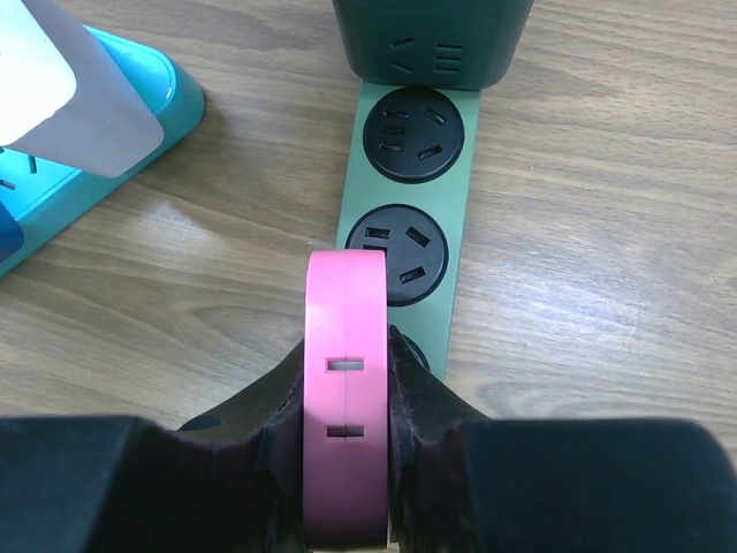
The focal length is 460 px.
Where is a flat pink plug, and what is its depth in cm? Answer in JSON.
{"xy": [343, 311], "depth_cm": 10.0}
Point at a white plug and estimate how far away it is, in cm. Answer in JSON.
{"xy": [69, 92], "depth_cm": 12.3}
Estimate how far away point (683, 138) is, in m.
0.184
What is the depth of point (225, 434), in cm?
6.8
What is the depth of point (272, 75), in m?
0.206
